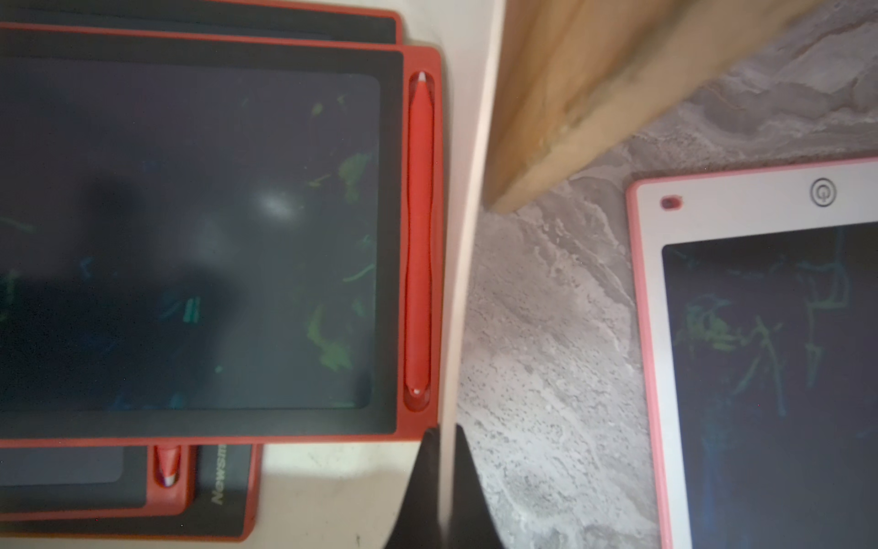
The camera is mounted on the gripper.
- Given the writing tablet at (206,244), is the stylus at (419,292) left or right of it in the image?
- right
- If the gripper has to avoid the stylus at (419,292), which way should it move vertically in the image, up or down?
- down
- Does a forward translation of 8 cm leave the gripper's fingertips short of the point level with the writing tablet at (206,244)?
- no
